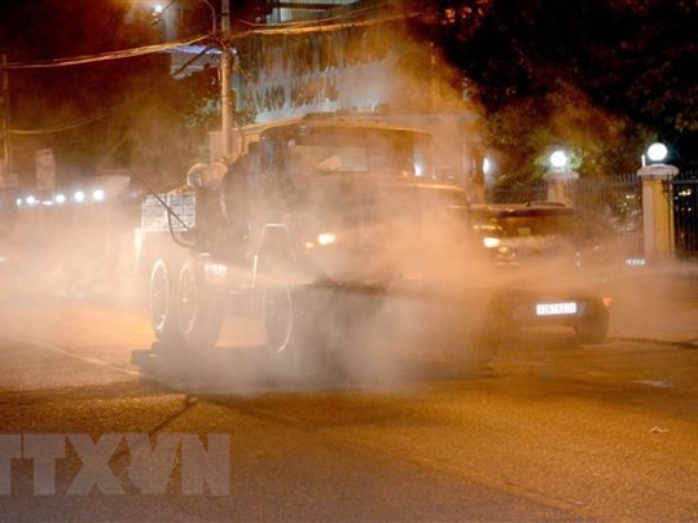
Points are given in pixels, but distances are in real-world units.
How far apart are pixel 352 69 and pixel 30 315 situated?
76.1 feet

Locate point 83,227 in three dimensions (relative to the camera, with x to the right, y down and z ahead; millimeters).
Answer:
(-7242, -936, 32066)

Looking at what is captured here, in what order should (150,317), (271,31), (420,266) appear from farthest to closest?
(271,31) → (150,317) → (420,266)

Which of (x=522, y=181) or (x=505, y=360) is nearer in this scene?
(x=505, y=360)

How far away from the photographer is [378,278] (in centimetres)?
1282

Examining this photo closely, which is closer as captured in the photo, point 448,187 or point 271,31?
point 448,187

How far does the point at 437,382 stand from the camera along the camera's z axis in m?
11.8

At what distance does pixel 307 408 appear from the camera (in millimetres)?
10201

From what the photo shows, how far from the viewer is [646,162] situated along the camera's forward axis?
80.3ft

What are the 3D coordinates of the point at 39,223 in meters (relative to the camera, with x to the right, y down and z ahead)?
(-10.85, -1.34, 41.19)

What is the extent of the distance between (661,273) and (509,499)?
13349mm

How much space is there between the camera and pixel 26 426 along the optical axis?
9518mm

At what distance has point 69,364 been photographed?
13.7 m

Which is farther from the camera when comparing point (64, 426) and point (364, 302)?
point (364, 302)

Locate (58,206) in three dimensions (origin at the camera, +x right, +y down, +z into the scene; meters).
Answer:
(-9.77, -1.85, 39.58)

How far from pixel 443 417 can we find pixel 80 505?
3662 millimetres

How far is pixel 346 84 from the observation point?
43.1 meters

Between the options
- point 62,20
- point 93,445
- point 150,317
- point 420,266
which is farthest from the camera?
point 62,20

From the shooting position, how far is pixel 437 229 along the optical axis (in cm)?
1331

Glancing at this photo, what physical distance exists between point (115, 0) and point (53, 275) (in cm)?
1022

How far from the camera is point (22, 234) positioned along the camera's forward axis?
40721 mm

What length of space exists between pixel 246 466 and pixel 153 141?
33.3m

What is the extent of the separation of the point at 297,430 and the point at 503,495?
97.8 inches
